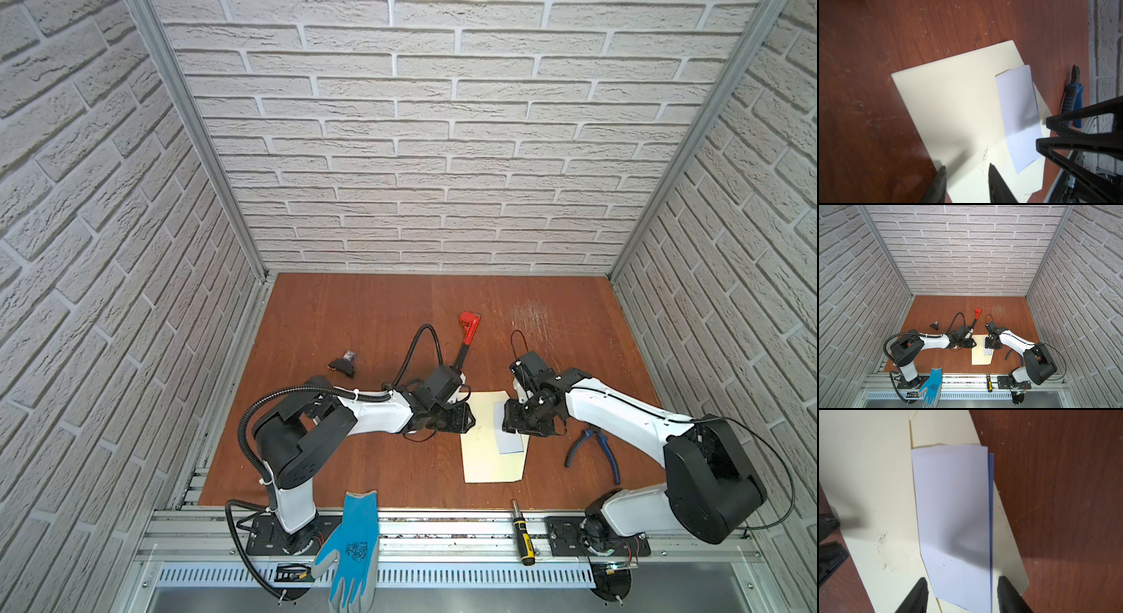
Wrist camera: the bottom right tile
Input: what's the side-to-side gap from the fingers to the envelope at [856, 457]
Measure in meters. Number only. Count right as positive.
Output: -0.08
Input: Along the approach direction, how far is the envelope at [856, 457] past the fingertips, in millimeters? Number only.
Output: 48
